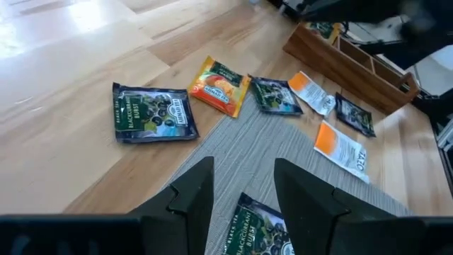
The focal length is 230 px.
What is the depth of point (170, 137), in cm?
21.2
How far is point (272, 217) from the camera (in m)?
0.209
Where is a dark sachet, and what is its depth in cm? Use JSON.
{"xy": [151, 109], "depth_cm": 22.1}
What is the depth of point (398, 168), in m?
0.343
